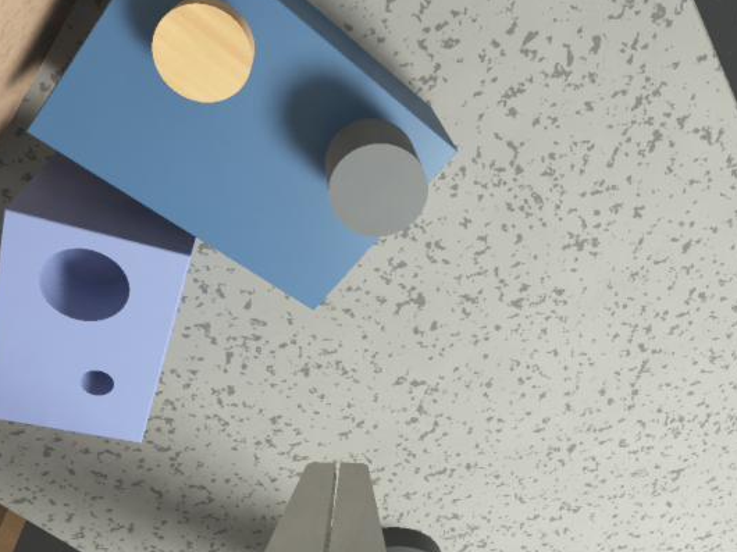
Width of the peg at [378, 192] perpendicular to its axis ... 38 mm
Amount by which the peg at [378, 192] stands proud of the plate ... 32 mm
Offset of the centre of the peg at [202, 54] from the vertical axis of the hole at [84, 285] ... 116 mm
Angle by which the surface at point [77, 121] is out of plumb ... 90°
